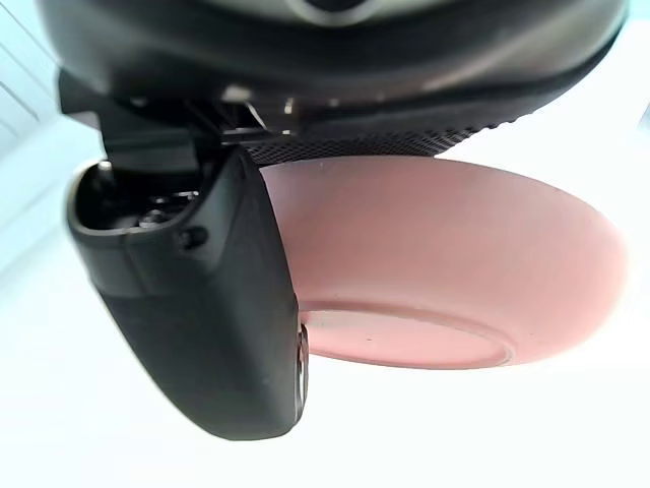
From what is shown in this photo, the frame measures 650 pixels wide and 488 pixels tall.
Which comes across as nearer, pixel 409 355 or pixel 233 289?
pixel 233 289

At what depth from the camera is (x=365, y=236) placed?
86 mm

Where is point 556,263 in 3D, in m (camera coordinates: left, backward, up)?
(-0.068, -0.092, -0.005)

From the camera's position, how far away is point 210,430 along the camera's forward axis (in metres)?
0.081

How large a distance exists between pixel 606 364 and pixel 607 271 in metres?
0.388

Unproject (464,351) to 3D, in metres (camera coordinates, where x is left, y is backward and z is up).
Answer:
(-0.064, -0.147, -0.049)

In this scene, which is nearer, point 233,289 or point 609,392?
point 233,289

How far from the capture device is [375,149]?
0.084m

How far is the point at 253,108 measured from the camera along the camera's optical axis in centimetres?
5.4

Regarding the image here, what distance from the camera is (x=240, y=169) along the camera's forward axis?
0.062 metres

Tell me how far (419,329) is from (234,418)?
84 mm

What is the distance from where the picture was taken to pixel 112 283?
5.1cm

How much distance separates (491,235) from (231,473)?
18.85 inches

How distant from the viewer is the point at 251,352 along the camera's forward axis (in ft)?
0.222

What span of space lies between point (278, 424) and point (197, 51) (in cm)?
8.5

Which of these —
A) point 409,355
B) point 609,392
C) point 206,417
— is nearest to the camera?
point 206,417

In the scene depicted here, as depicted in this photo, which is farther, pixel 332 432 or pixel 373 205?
pixel 332 432

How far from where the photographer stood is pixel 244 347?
0.066 meters

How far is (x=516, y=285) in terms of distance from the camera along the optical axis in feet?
0.300

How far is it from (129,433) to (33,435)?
149mm

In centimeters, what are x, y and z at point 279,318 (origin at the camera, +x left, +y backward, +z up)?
(1.2, -7.7, -1.8)

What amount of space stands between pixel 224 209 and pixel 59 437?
59.7 cm

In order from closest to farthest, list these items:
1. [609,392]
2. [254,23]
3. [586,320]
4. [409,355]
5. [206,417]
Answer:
[254,23], [206,417], [586,320], [409,355], [609,392]
